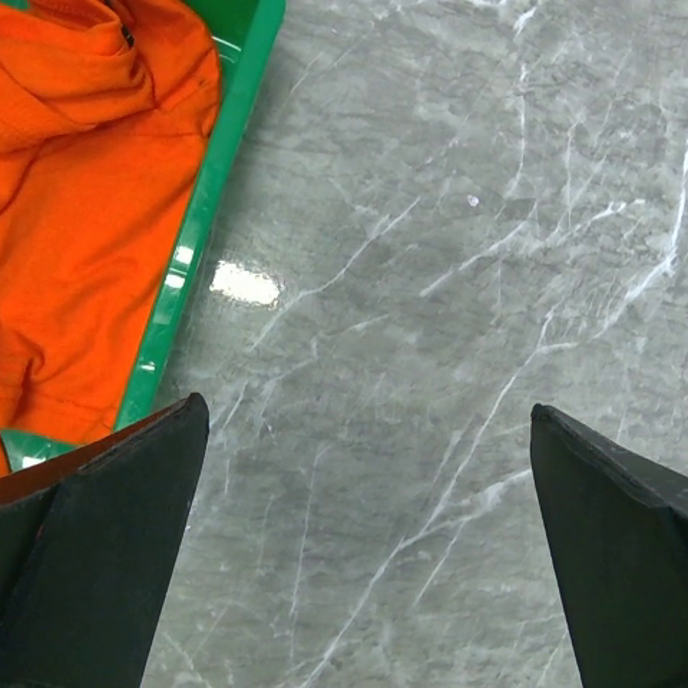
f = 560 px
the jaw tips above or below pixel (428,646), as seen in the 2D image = Above.
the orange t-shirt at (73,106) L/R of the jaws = Left.
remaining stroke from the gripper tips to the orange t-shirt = 15.9 cm.
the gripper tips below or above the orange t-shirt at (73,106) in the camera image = Below.
